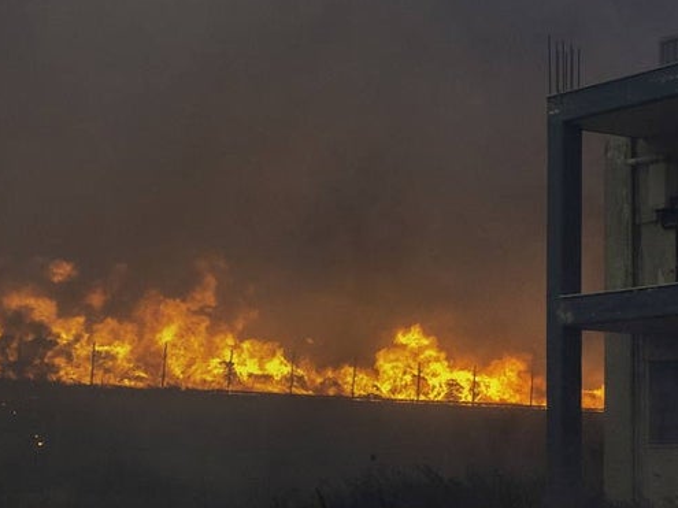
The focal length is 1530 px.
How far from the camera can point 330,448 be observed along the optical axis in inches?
1737

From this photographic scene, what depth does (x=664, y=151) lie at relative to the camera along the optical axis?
25.7 m

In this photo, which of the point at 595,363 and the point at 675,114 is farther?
the point at 595,363

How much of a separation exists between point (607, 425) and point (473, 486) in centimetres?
690

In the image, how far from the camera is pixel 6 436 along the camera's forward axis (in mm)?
40109

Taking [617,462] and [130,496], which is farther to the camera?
[130,496]

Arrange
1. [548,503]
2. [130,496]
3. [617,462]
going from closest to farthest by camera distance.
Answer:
[548,503], [617,462], [130,496]

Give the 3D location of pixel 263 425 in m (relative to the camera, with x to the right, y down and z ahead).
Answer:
(-2.09, 4.81, 43.78)

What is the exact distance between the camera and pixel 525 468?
140ft

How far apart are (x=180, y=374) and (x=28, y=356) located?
4.73m

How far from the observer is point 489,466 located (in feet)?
143

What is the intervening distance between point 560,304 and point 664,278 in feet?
6.93

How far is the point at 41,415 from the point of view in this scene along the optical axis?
4093 centimetres

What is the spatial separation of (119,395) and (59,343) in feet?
14.3

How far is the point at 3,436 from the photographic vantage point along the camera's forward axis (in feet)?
131

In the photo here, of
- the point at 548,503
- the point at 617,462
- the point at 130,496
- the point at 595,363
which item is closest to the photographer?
the point at 548,503

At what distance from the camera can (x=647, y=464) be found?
84.7 ft

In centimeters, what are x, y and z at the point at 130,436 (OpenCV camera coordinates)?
(-552, 485, 4187)

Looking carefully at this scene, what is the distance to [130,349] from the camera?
46993mm

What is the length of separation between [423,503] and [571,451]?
18.1ft

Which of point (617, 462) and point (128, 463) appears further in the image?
point (128, 463)

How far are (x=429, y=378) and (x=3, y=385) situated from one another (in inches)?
566

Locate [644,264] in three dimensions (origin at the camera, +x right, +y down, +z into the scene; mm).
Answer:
(5271, 197, 26133)
